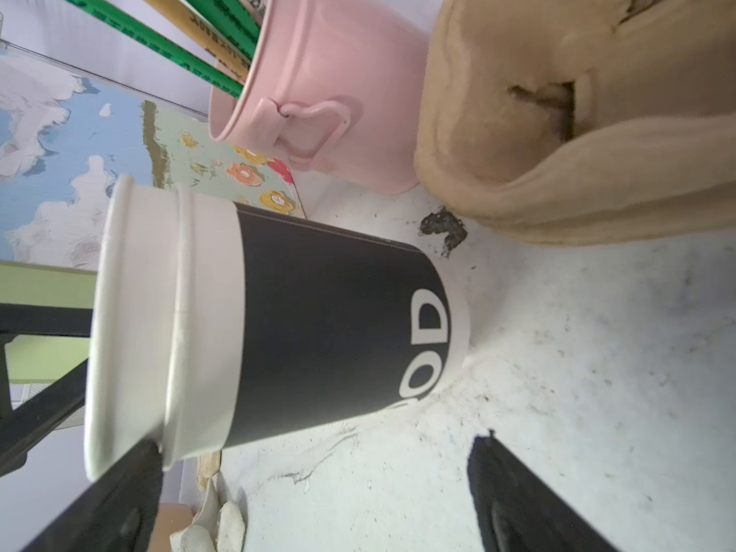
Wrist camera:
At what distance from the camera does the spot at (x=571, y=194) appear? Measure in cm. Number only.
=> 8.5
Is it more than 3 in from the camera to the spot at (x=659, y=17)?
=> Yes
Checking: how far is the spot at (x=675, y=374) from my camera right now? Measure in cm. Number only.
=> 12.9
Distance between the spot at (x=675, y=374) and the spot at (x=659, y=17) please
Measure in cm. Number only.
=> 10.0
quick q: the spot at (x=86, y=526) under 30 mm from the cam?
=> No
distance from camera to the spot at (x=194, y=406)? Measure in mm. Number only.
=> 90
